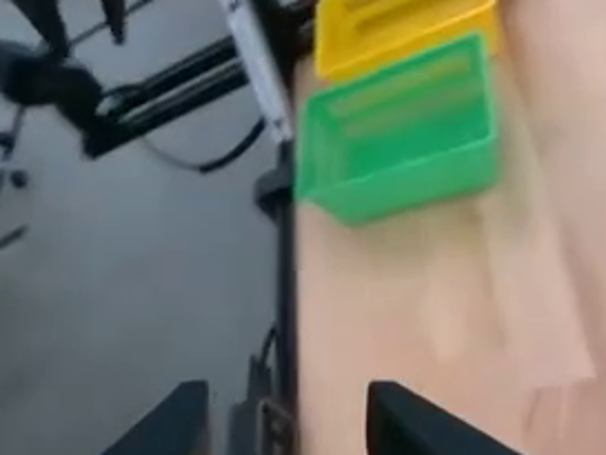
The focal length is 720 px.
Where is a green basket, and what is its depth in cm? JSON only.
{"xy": [400, 125], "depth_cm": 60.5}
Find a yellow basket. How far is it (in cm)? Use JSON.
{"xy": [420, 1], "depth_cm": 64.3}
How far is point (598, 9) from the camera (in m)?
0.551
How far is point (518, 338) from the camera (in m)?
0.454
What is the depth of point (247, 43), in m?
0.685
